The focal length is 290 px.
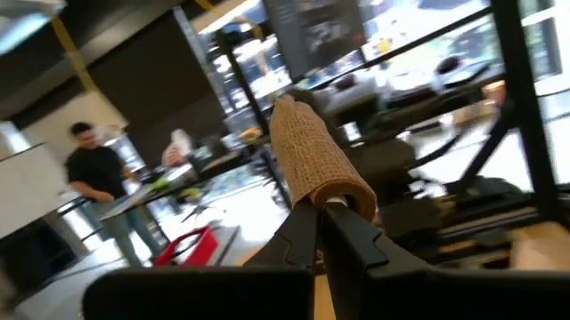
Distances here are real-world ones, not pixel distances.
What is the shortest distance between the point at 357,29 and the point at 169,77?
282.1 centimetres

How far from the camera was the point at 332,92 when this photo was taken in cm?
122.9

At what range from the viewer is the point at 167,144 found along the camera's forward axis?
365.3 cm

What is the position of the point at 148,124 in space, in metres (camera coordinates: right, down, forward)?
(-1.758, -0.493, 3.615)

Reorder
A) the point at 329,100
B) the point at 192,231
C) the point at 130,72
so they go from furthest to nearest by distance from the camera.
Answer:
the point at 130,72, the point at 192,231, the point at 329,100

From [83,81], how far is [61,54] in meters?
0.352

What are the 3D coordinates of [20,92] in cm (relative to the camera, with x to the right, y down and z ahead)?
(-336.3, -89.7, 359.2)

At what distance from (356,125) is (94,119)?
12.772ft

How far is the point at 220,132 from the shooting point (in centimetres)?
353.7

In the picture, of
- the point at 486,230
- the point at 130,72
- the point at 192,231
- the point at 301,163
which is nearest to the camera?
the point at 301,163

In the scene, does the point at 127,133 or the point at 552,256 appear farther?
the point at 127,133

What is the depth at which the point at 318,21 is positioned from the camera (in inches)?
39.84

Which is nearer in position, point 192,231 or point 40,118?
point 192,231

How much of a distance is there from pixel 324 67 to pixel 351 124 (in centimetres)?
25.1

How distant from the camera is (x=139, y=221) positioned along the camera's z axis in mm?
3112

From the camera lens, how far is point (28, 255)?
12.164 ft

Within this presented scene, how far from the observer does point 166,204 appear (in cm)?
352.9

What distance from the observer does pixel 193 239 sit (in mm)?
2814

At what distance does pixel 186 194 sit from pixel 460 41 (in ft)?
11.415

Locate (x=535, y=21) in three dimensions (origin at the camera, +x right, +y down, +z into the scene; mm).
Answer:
(2297, -1310, 2641)

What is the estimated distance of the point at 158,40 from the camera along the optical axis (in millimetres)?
3314

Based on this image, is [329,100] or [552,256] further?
[329,100]

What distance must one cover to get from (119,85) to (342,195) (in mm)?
4120
